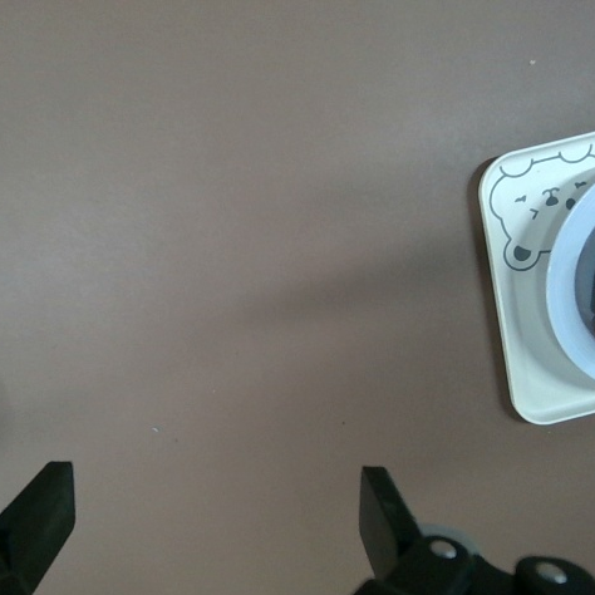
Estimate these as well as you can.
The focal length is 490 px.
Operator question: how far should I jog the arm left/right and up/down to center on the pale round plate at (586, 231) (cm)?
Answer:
right 31.1 / up 10.6
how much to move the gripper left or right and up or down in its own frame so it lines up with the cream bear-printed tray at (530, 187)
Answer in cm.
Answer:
right 27.2 / up 14.8
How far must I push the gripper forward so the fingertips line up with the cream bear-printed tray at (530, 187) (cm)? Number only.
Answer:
30.0
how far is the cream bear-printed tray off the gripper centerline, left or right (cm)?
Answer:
right 27.2
